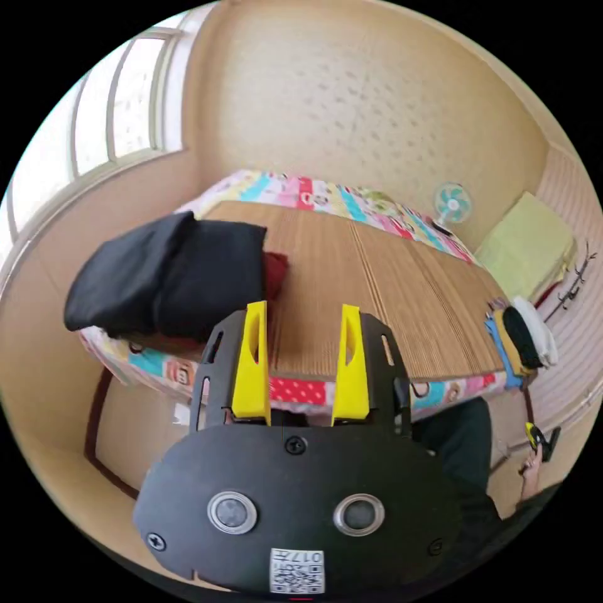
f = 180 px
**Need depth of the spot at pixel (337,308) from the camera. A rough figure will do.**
About 17 in from the camera.

